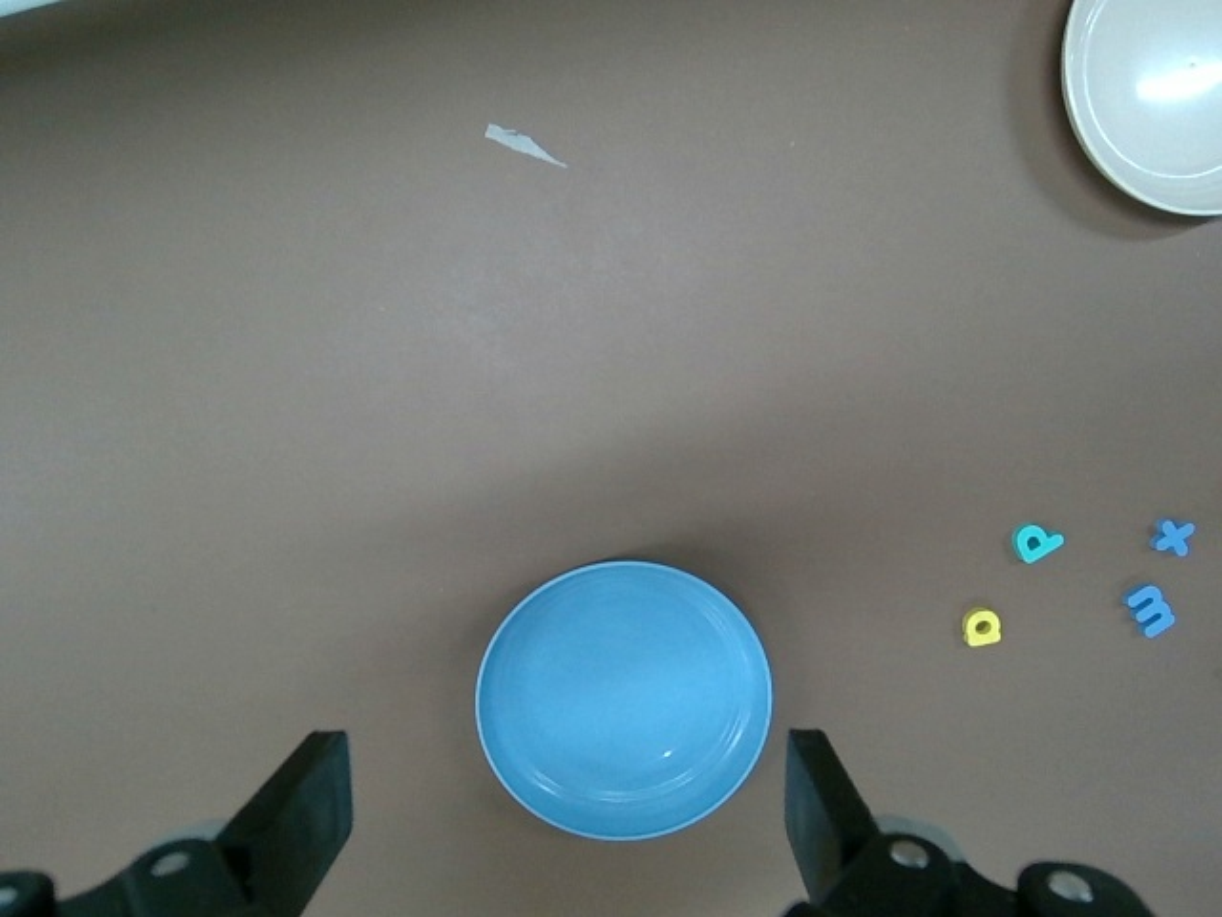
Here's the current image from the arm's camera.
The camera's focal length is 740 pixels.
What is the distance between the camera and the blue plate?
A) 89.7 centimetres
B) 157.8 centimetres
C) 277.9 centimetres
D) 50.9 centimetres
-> D) 50.9 centimetres
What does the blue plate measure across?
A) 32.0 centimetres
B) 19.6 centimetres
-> B) 19.6 centimetres
